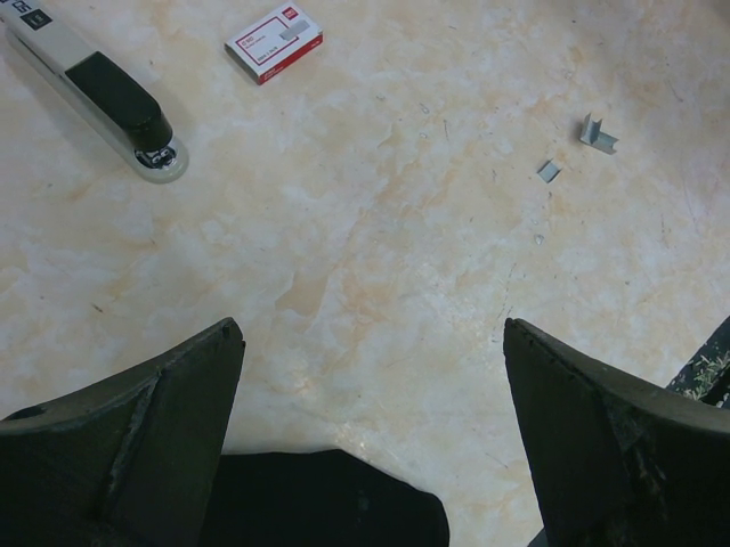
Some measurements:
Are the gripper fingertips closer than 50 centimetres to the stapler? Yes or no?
yes

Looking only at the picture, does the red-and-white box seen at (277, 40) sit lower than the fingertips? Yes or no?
no

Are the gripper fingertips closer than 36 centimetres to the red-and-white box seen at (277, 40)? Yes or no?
yes

